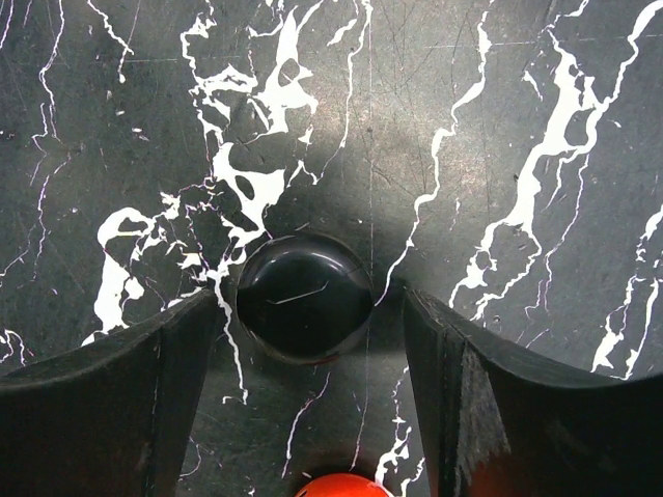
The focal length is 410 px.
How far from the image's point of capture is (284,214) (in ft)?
0.500

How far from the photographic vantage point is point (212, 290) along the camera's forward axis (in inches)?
6.22

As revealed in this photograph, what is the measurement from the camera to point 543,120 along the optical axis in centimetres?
14.7

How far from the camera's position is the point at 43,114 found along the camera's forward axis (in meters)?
0.144

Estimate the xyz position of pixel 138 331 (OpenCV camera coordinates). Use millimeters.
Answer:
(-47, 20, 100)

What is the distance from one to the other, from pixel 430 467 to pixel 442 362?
0.118ft

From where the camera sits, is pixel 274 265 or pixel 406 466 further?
pixel 406 466

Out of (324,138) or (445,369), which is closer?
(445,369)

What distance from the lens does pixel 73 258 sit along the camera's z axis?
0.507 feet

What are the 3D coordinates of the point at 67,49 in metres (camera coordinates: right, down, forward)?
(-0.091, -0.069, 0.140)

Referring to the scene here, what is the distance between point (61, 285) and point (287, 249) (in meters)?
0.092

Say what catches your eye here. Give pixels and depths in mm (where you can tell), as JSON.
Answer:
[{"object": "red round puck", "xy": [341, 485]}, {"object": "glossy black round disc", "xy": [305, 296], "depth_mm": 141}]

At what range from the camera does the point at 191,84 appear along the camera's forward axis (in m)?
0.143

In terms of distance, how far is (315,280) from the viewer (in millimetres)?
140

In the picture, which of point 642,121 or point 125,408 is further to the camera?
point 642,121

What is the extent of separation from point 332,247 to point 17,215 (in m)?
0.119

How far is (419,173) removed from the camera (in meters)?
0.150

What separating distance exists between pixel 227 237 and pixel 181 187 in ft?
0.081
